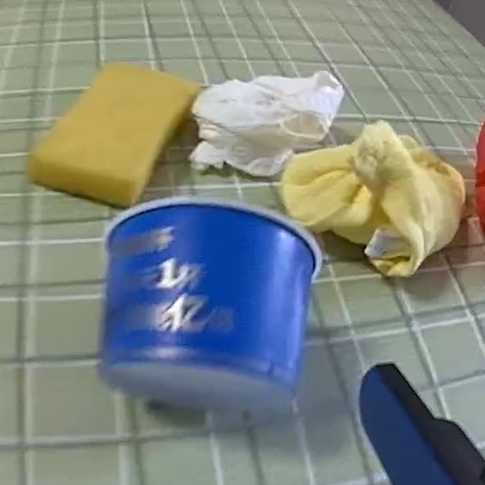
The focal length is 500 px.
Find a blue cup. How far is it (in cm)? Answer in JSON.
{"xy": [209, 285], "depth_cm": 14.6}
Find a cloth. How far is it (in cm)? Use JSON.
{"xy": [385, 193], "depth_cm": 21.1}
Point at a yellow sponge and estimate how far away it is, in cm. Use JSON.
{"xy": [100, 152], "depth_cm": 24.9}
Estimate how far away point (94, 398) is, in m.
0.191
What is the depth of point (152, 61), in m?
0.350
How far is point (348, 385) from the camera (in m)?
0.199
